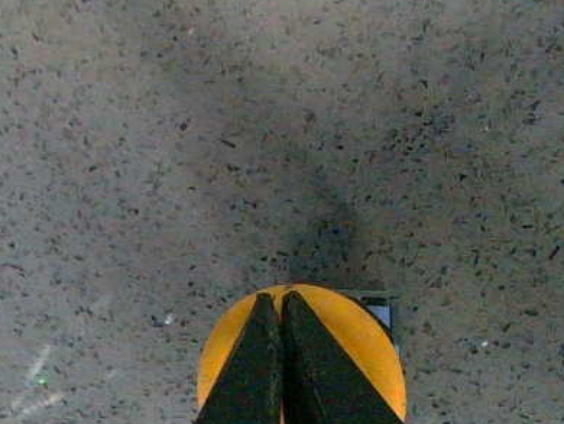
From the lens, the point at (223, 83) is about 7.5 inches away.
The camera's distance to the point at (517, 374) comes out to 6.5 inches.
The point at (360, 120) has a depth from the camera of 7.0 inches.
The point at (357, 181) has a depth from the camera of 7.0 inches.
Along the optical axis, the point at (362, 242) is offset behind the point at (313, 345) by 3.6 inches.
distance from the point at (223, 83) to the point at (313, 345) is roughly 4.9 inches
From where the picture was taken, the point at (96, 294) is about 7.8 inches away.
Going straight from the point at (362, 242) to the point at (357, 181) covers 0.7 inches.
